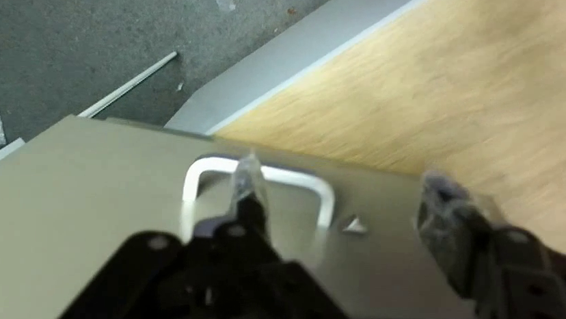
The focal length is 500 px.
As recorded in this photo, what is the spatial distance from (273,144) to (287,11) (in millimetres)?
1006

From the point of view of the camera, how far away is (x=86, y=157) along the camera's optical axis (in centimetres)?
36.2

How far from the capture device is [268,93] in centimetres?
53.0

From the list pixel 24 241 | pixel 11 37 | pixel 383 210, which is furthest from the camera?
pixel 11 37

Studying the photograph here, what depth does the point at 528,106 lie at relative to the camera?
1.683 feet

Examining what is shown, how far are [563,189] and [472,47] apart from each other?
183mm

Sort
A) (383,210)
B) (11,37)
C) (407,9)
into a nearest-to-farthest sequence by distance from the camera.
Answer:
(383,210), (407,9), (11,37)

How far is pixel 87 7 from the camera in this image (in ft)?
4.924

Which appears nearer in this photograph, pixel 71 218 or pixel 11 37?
pixel 71 218

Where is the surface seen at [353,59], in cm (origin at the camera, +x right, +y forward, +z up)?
(6.9, 50.8, 9.9)

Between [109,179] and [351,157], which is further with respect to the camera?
[351,157]

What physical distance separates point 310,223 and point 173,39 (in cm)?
130.8

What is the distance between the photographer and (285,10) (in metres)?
1.457

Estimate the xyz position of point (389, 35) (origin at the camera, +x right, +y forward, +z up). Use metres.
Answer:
(0.102, 0.498, 0.121)

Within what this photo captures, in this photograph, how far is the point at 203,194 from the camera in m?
0.331

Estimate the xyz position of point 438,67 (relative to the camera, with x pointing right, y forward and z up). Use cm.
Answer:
(15.1, 50.4, 9.0)

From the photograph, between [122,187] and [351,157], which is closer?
[122,187]

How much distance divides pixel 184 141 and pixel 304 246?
0.163 m

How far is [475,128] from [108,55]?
1304mm

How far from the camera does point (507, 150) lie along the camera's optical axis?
530mm

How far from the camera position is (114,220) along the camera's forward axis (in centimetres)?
29.2

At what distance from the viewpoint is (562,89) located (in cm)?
50.6

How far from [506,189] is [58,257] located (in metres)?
0.457
